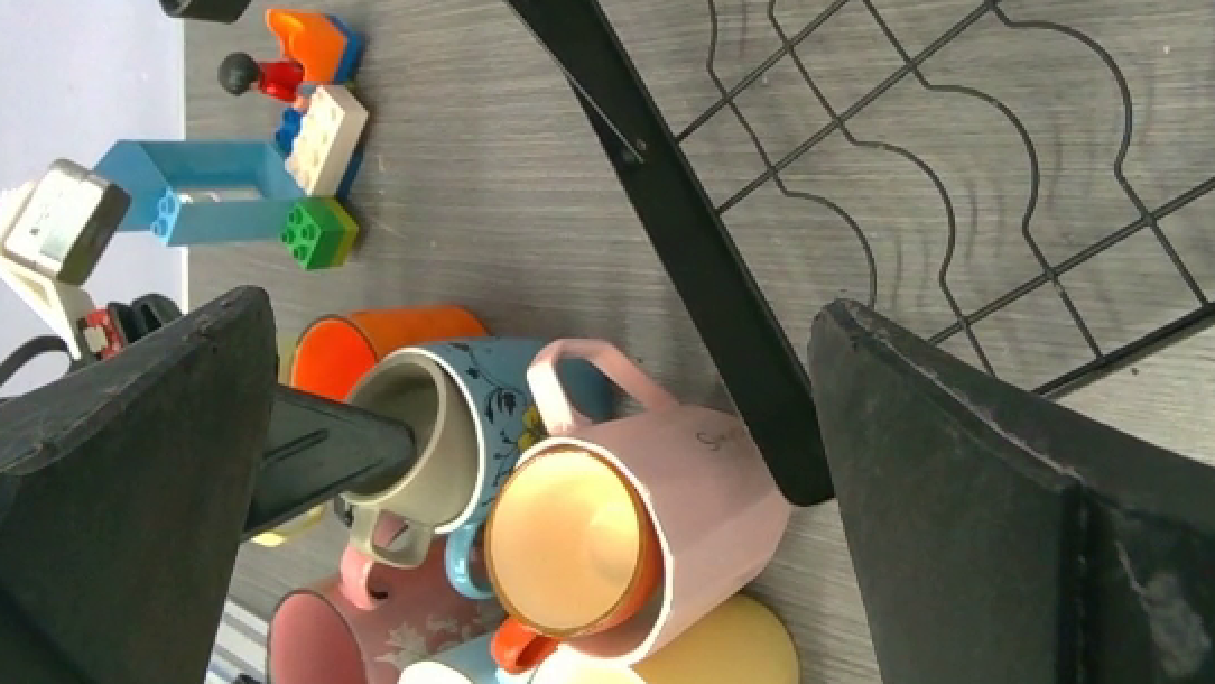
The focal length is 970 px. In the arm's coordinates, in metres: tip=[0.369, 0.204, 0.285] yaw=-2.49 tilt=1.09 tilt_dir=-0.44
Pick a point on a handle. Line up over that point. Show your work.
Handle: at (595, 350)
Where the gripper would land: (1027, 268)
Gap right in the image ≈ -0.156 m
Gap up in the image ≈ -0.037 m
Image right, in the arm's axes = (cos(yaw), sin(yaw)) = (cos(-2.49), sin(-2.49)) = (-0.795, -0.606)
Image up, in the arm's axes = (-sin(yaw), cos(yaw)) = (0.606, -0.795)
Move = gap right × image right + gap up × image up = -0.156 × (-0.795, -0.606) + (-0.037) × (0.606, -0.795) = (0.102, 0.124) m
Target = tip + move = (0.369, 0.204) + (0.102, 0.124) = (0.471, 0.328) m
Distance to move = √(0.102² + 0.124²) = 0.161 m
Lined up already (within 0.02 m)? 0.161 ≥ 0.02, so no
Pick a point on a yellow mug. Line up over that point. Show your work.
Yellow mug: at (720, 676)
Where the gripper would land: (1027, 268)
Gap right in the image ≈ -0.105 m
Gap up in the image ≈ -0.160 m
Image right, in the arm's axes = (cos(yaw), sin(yaw)) = (cos(-2.49), sin(-2.49)) = (-0.795, -0.606)
Image up, in the arm's axes = (-sin(yaw), cos(yaw)) = (0.606, -0.795)
Move = gap right × image right + gap up × image up = -0.105 × (-0.795, -0.606) + (-0.160) × (0.606, -0.795) = (-0.013, 0.191) m
Target = tip + move = (0.369, 0.204) + (-0.013, 0.191) = (0.356, 0.395) m
Distance to move = √((-0.013)² + 0.191²) = 0.191 m
Lined up already (within 0.02 m)? 0.191 ≥ 0.02, so no
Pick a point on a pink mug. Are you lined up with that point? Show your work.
Pink mug: at (680, 447)
Where the gripper would land: (1027, 268)
Gap right in the image ≈ -0.111 m
Gap up in the image ≈ -0.069 m
Image right, in the arm's axes = (cos(yaw), sin(yaw)) = (cos(-2.49), sin(-2.49)) = (-0.795, -0.606)
Image up, in the arm's axes = (-sin(yaw), cos(yaw)) = (0.606, -0.795)
Move = gap right × image right + gap up × image up = -0.111 × (-0.795, -0.606) + (-0.069) × (0.606, -0.795) = (0.046, 0.122) m
Target = tip + move = (0.369, 0.204) + (0.046, 0.122) = (0.415, 0.326) m
Distance to move = √(0.046² + 0.122²) = 0.130 m
Lined up (within 0.02 m)? 0.130 ≥ 0.02, so no
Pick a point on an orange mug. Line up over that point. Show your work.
Orange mug: at (350, 339)
Where the gripper would land: (1027, 268)
Gap right in the image ≈ -0.310 m
Gap up in the image ≈ -0.043 m
Image right, in the arm's axes = (cos(yaw), sin(yaw)) = (cos(-2.49), sin(-2.49)) = (-0.795, -0.606)
Image up, in the arm's axes = (-sin(yaw), cos(yaw)) = (0.606, -0.795)
Move = gap right × image right + gap up × image up = -0.310 × (-0.795, -0.606) + (-0.043) × (0.606, -0.795) = (0.220, 0.222) m
Target = tip + move = (0.369, 0.204) + (0.220, 0.222) = (0.589, 0.426) m
Distance to move = √(0.220² + 0.222²) = 0.313 m
Lined up already (within 0.02 m)? 0.313 ≥ 0.02, so no
